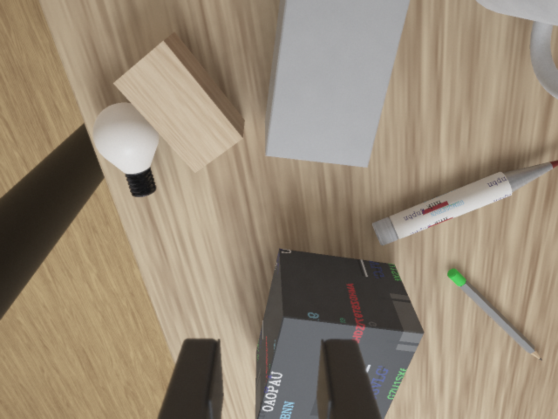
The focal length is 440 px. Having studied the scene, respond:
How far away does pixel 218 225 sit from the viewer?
32.3cm

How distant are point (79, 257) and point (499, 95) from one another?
1343mm

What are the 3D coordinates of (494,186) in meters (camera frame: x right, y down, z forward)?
(0.145, -0.016, 0.297)

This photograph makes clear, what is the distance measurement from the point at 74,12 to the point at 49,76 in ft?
3.252

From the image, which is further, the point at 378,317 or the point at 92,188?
the point at 92,188

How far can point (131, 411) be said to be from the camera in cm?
173.1

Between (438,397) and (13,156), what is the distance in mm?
1215

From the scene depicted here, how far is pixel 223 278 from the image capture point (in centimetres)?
34.7

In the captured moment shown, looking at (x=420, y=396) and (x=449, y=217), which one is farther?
(x=420, y=396)

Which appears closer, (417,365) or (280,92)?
(280,92)

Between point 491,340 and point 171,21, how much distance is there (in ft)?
1.184

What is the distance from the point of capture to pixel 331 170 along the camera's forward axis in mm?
305

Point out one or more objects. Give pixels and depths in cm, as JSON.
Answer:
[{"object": "block", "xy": [330, 78], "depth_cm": 21.6}, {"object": "box", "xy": [326, 312], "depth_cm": 28.1}, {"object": "marker", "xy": [457, 202], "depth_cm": 30.2}, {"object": "bulb", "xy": [127, 145], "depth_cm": 25.2}, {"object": "pencil", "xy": [492, 312], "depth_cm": 36.3}]

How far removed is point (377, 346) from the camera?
285 mm

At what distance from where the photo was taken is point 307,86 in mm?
217

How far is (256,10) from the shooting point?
0.833 ft

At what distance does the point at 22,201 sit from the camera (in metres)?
0.556

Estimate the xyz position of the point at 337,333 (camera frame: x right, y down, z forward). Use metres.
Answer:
(0.037, 0.078, 0.278)
